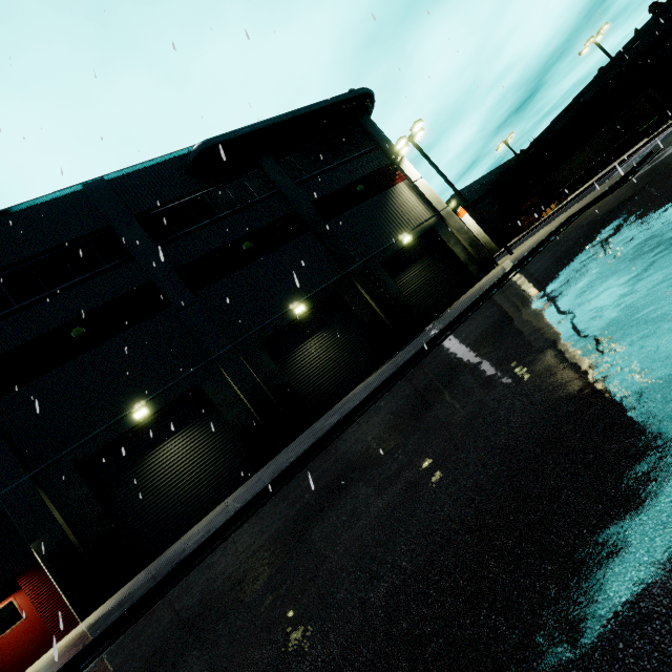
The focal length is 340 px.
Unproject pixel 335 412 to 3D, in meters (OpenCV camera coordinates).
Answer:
(-0.02, 2.84, 12.52)

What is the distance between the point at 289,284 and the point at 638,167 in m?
16.7

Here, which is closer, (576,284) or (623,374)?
(623,374)

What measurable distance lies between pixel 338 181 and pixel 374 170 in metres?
2.73

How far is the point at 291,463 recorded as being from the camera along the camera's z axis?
8.85 meters

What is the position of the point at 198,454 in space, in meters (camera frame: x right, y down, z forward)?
(-5.51, 4.75, 13.50)

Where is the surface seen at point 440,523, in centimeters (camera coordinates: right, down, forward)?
(80, 143, 257)

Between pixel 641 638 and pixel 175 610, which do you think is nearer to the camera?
pixel 641 638

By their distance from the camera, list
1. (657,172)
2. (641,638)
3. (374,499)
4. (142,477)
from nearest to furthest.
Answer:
(641,638), (374,499), (657,172), (142,477)

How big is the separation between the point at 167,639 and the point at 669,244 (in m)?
8.47

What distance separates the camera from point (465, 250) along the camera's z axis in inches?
821

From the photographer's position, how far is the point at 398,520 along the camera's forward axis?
304 cm

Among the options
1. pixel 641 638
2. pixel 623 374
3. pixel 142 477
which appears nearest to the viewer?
pixel 641 638

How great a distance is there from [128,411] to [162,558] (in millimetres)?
5259

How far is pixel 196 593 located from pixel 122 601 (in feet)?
16.7

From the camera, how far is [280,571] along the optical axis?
389 centimetres

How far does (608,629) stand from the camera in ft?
4.15

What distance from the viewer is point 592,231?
9.28m

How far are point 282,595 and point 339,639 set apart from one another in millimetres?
1359

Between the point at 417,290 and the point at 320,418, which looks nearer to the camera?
the point at 320,418

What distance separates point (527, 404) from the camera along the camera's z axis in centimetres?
324

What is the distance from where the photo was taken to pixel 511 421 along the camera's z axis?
125 inches

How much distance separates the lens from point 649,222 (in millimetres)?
5961
